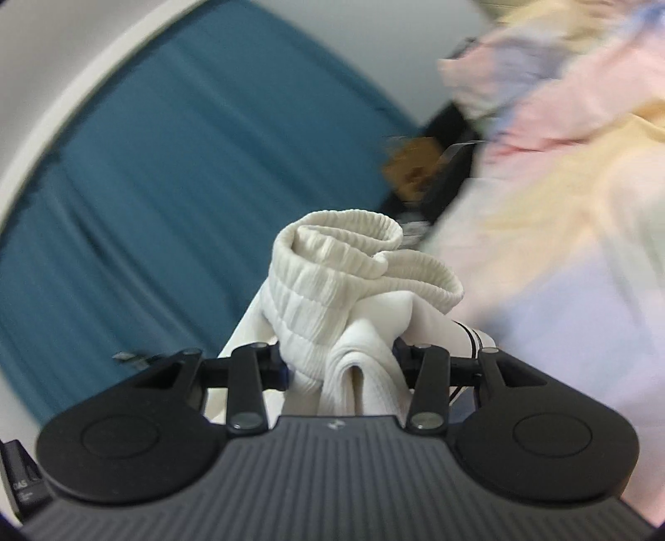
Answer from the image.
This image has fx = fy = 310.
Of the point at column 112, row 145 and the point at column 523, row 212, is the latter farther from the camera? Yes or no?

No.

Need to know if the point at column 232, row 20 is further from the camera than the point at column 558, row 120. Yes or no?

Yes.

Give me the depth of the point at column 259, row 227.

1.60 m.

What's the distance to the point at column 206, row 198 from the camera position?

1.54 m.

